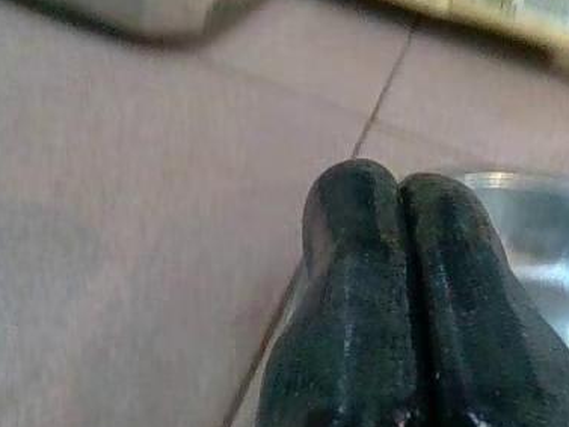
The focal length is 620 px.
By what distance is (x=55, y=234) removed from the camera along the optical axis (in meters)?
0.177

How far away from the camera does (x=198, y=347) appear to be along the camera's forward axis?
0.515 feet

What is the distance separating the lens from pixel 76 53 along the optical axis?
249mm

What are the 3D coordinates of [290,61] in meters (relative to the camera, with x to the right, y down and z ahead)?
(0.003, -0.071, 0.279)

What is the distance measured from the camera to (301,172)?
21.9 centimetres

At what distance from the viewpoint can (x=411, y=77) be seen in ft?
0.951

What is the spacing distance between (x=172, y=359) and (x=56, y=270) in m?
0.041

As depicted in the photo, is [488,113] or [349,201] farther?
[488,113]

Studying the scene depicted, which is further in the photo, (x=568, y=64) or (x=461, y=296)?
(x=568, y=64)

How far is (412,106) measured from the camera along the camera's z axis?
0.271 meters

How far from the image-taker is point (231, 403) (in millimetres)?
147

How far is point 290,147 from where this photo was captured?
23.0 cm

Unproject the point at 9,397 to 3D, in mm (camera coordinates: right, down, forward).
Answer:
(-58, 39, 140)

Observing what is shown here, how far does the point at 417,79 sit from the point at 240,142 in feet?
0.366

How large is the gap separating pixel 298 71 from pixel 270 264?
0.121 metres

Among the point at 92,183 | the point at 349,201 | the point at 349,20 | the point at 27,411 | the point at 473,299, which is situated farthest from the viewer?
the point at 349,20

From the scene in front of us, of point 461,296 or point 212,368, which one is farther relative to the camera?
point 212,368

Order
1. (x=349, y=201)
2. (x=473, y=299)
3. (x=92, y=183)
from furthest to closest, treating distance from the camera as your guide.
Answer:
1. (x=92, y=183)
2. (x=349, y=201)
3. (x=473, y=299)

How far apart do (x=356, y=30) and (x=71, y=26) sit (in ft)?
0.460

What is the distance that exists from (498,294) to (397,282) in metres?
0.011

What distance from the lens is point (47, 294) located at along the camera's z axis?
0.162 m

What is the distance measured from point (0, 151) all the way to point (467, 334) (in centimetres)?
17.6

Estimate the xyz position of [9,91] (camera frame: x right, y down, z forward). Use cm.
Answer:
(-9.6, -4.3, 22.3)
